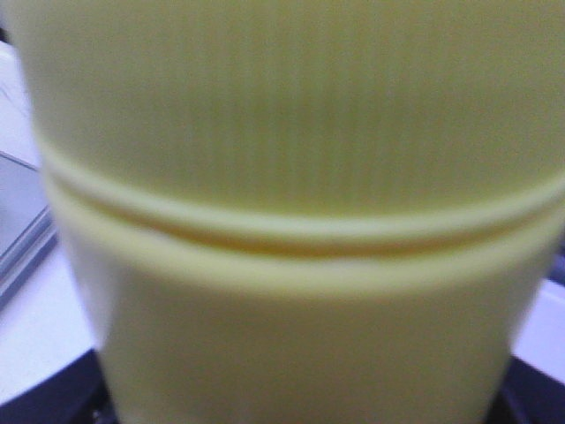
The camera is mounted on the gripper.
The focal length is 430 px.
The camera sees pixel (65, 65) at a depth of 2.0 inches.
The scene depth at pixel (320, 193) is 2.2 inches.
Along the camera's viewing axis, pixel (456, 200) is 2.3 inches out.
